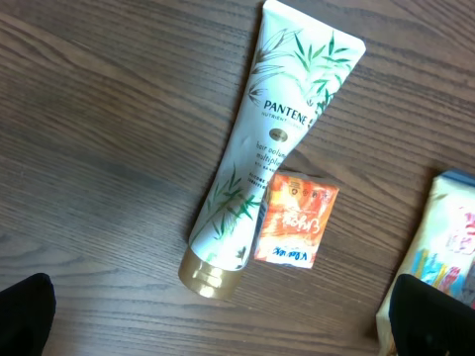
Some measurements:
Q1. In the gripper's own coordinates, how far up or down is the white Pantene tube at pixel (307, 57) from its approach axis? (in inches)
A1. Up: 2 inches

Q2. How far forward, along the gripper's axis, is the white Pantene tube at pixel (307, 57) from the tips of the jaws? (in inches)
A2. About 6 inches

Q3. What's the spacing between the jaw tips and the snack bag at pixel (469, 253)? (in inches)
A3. About 12 inches

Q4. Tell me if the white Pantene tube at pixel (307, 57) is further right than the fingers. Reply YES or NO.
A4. YES

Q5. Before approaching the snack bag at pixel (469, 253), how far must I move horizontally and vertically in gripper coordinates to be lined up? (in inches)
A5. Right: 9 inches, down: 5 inches

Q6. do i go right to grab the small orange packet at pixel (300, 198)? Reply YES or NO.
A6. YES

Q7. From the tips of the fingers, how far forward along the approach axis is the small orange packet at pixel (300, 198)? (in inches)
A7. About 6 inches

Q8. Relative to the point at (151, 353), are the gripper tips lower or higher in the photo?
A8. Higher

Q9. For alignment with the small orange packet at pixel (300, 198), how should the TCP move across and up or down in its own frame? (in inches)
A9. Right: 3 inches, down: 2 inches

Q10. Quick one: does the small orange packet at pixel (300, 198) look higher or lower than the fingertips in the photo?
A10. Higher

